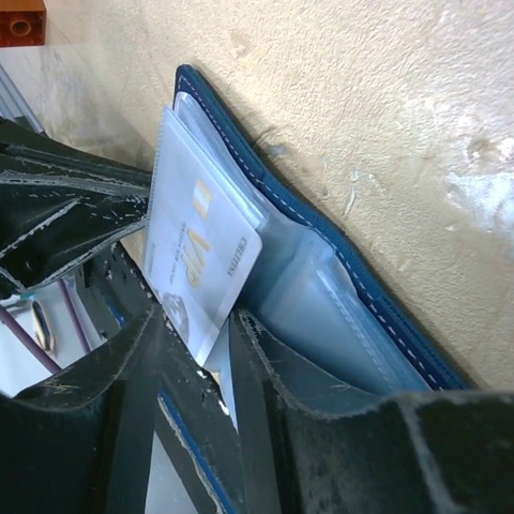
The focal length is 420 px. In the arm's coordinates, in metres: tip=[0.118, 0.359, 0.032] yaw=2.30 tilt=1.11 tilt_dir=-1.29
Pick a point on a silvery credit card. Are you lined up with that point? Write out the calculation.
Silvery credit card: at (203, 246)
Going straight down, the gripper lands at: (207, 309)
Offset right in the picture ≈ 0.000 m
Offset up in the picture ≈ 0.025 m
Picture right, in the arm's axes = (cos(yaw), sin(yaw)) = (cos(2.30), sin(2.30)) = (-0.666, 0.746)
Picture up, in the arm's axes = (-sin(yaw), cos(yaw)) = (-0.746, -0.666)
Move = offset right × picture right + offset up × picture up = 0.000 × (-0.666, 0.746) + 0.025 × (-0.746, -0.666) = (-0.019, -0.017) m
New position = tip + move = (0.118, 0.359) + (-0.019, -0.017) = (0.099, 0.342) m
Distance to move = √((-0.019)² + (-0.017)²) = 0.025 m
Lined up (within 0.02 m)? 0.025 ≥ 0.02, so no
